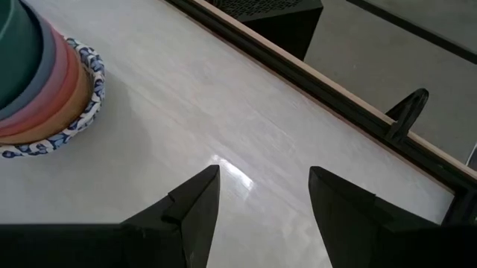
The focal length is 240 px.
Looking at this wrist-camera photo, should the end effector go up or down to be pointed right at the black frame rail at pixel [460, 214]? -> It's down.
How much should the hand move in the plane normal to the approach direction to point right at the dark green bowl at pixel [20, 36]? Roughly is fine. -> Move the gripper 22 cm left and 6 cm up.
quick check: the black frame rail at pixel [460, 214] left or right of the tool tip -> Right, no doubt.
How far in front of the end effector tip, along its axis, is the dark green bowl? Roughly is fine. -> Around 14 cm to go.
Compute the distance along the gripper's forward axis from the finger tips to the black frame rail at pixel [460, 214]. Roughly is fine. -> I'd say 16 cm.
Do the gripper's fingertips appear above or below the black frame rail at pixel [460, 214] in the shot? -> The gripper's fingertips appear above the black frame rail at pixel [460, 214] in the shot.
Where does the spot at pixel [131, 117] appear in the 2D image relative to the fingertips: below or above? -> The spot at pixel [131, 117] appears above the fingertips in the 2D image.
